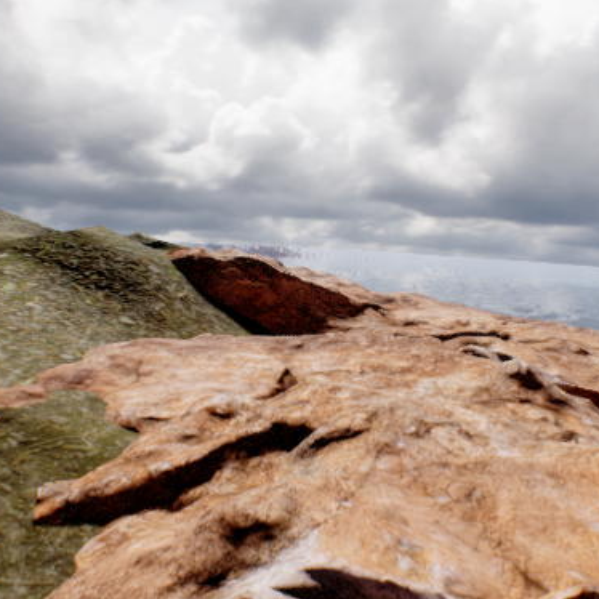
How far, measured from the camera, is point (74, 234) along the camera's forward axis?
5683 centimetres

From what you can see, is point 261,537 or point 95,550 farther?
point 95,550

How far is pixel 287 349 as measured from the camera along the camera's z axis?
154ft

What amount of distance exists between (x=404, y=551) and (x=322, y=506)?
10.6ft

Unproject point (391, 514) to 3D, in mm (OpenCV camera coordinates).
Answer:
(3545, 8159, 20361)

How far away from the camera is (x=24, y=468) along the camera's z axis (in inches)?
971

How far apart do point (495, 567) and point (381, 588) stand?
17.6ft

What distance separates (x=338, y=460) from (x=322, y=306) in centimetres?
4098

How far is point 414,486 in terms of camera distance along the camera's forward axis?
24.3 metres

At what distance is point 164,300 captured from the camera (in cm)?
5194

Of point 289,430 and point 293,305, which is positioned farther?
point 293,305

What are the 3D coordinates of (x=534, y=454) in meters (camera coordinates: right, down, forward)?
(12.47, 8.11, 27.78)

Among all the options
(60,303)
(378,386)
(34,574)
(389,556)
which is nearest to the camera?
(389,556)

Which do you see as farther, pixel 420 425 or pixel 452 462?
pixel 420 425

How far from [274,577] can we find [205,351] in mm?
26687

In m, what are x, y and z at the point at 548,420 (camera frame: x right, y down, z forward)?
(17.01, 8.15, 35.47)

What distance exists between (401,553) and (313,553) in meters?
3.16

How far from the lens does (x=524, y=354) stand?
164ft

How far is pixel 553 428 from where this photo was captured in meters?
33.2

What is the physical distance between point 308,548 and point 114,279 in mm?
39294

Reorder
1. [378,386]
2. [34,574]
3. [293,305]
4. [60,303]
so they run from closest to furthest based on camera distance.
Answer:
1. [34,574]
2. [378,386]
3. [60,303]
4. [293,305]

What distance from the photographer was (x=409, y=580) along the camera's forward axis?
17.2 meters

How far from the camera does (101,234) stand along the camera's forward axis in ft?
199
